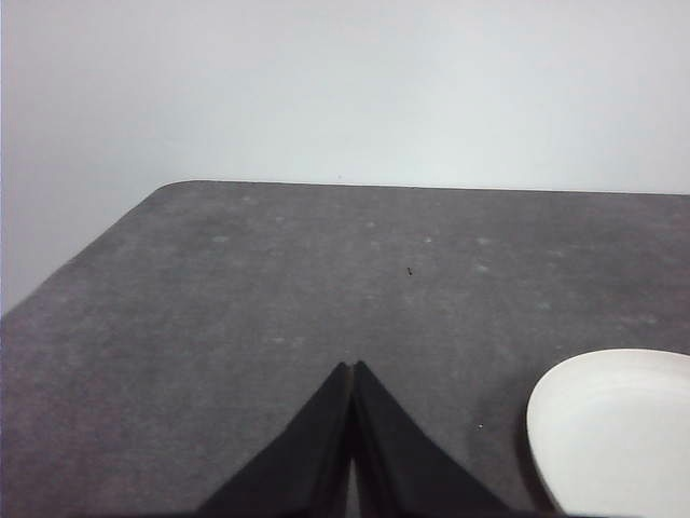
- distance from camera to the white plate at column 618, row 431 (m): 0.30
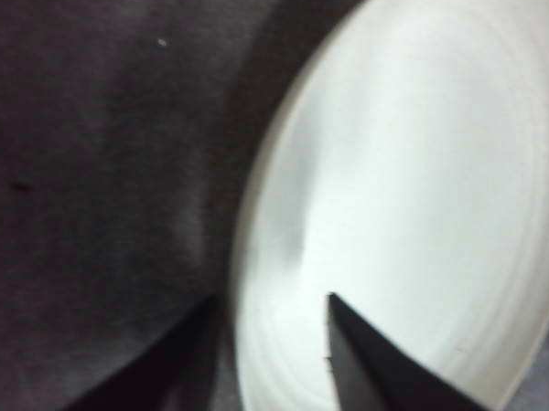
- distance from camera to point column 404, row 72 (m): 0.14
